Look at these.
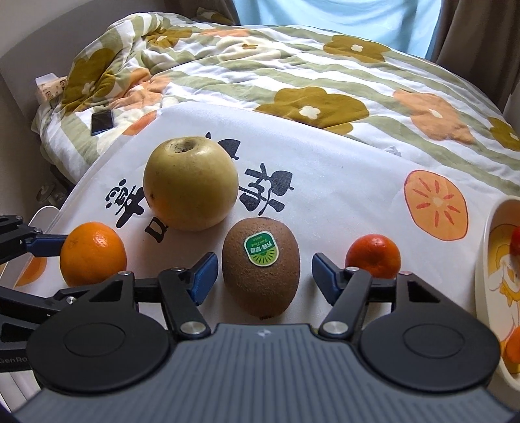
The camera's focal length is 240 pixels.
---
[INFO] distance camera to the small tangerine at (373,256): 14 centimetres
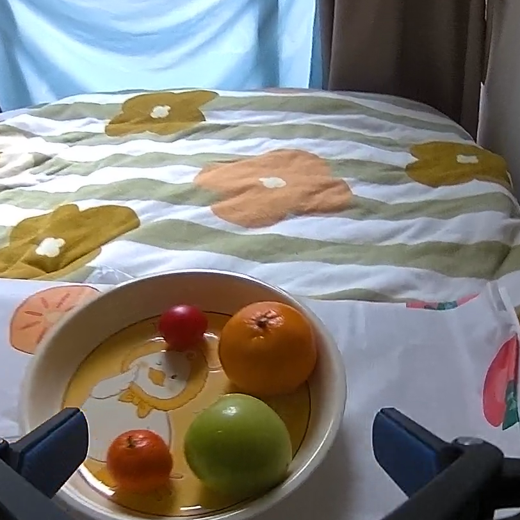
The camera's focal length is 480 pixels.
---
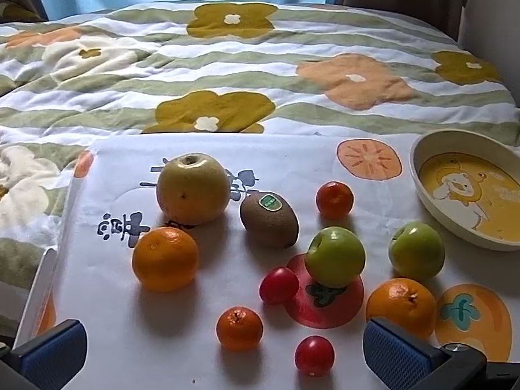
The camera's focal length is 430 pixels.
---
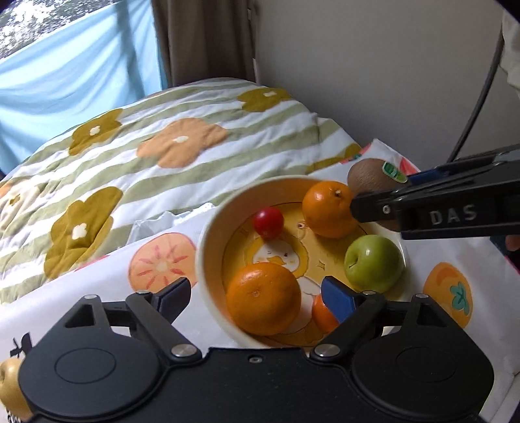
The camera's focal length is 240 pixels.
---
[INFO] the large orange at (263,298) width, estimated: 6 centimetres
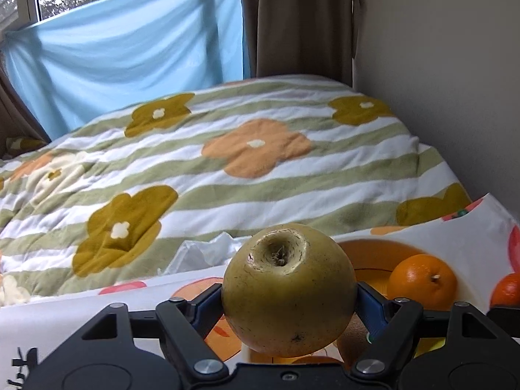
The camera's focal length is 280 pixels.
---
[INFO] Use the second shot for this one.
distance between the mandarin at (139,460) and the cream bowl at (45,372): 10 centimetres
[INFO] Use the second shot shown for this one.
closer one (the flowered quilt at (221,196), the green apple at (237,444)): the green apple
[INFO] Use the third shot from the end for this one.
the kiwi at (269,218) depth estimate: 40 centimetres
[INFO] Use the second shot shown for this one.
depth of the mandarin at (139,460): 24 centimetres
